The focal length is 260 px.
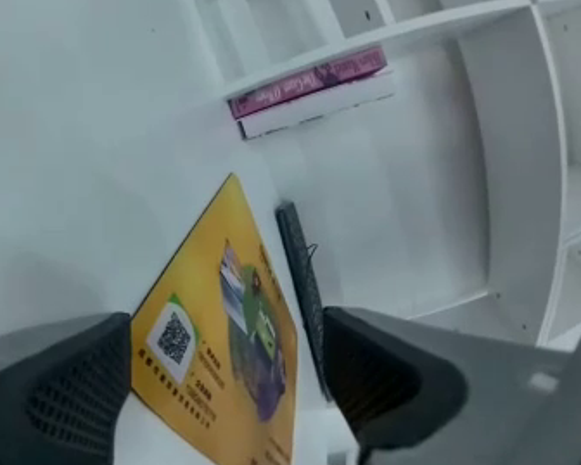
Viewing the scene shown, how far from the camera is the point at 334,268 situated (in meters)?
0.72

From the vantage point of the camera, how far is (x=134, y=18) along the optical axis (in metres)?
0.13

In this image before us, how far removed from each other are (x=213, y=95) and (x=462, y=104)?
0.60 metres

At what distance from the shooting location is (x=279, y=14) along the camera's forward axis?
0.49 m

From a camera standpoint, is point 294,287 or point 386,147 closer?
point 294,287

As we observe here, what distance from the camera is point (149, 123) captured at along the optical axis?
141 millimetres

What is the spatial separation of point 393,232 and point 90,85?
0.69m

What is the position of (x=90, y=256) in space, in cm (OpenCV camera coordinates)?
(-7.7, 1.2, 8.4)

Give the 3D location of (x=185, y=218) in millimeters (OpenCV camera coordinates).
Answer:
(-69, -8, 164)

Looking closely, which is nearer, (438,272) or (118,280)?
(118,280)

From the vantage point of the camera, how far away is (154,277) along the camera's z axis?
0.12m

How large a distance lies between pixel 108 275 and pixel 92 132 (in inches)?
2.68

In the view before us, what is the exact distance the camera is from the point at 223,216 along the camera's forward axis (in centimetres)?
22.7

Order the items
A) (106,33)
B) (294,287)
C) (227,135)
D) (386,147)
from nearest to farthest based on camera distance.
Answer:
(106,33) < (227,135) < (294,287) < (386,147)

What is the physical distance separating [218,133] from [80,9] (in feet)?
0.64

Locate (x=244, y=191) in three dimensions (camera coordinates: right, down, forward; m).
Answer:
(-0.057, -0.052, 0.323)

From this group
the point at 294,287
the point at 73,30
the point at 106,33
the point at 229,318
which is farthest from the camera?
the point at 294,287

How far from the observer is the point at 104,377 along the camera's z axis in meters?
0.06

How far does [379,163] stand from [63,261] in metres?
0.64

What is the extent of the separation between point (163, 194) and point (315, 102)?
0.926ft

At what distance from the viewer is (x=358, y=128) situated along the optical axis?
23.11 inches

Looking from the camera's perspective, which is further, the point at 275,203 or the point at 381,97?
the point at 275,203

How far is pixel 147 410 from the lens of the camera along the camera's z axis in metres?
0.09
